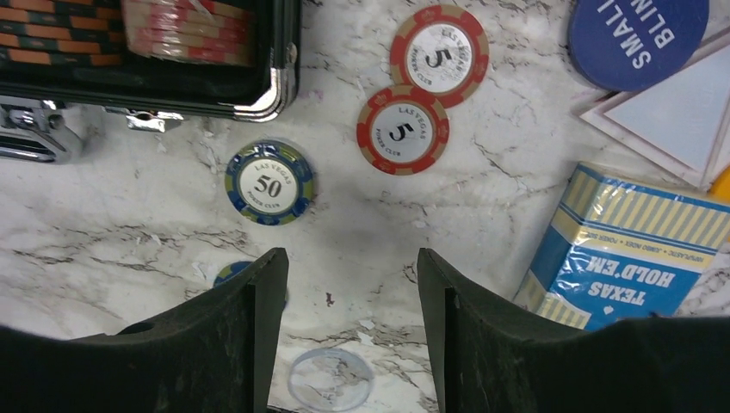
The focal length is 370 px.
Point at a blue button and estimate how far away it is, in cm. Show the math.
Pixel: (634, 38)
Endpoints: (570, 45), (698, 45)
Size in pixels = 698 - 570 = 128 px
Physical size ~ 4.6 cm
Distance = focal length * physical size / size in pixels = 370 * 4.6 / 128 = 13.3 cm
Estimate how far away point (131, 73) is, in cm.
11.7
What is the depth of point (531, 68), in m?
0.153
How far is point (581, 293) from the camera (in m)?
0.171
